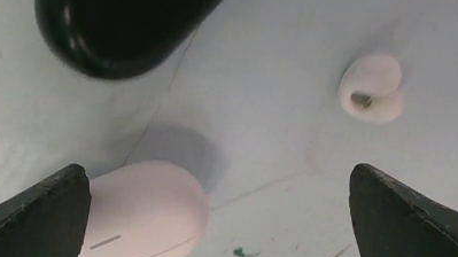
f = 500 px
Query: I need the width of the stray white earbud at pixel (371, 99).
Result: 20 mm or so.
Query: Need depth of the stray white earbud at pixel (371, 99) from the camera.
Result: Looks like 181 mm.
